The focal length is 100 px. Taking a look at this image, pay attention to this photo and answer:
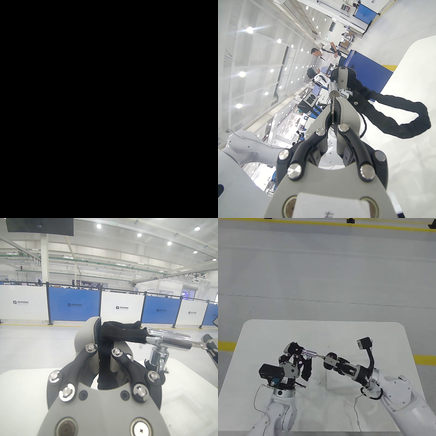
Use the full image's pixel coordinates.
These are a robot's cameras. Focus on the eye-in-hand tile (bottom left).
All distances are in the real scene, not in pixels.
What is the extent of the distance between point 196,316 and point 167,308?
139.3 cm

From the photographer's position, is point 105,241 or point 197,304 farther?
point 105,241

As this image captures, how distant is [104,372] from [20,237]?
6221mm

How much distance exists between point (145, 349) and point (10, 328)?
126.33 inches

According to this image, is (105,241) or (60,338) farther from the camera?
(105,241)

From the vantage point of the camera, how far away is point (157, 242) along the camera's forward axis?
4.079 meters

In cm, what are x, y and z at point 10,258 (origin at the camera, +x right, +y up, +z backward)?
(-476.3, 334.1, -417.5)

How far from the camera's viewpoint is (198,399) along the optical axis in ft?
1.240

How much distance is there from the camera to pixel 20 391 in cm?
33.8

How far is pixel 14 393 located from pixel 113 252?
6.134 metres

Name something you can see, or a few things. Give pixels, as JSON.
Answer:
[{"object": "chrome lock", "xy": [171, 339]}]

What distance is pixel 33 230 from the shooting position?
2.111 metres

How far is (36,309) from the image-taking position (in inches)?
103.71

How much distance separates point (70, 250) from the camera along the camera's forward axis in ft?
14.277

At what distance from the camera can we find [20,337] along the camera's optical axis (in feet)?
6.113

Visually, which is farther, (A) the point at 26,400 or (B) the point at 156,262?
(B) the point at 156,262

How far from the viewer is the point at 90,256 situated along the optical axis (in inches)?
196.71

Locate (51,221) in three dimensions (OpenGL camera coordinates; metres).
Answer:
(-1.353, 2.495, -2.066)
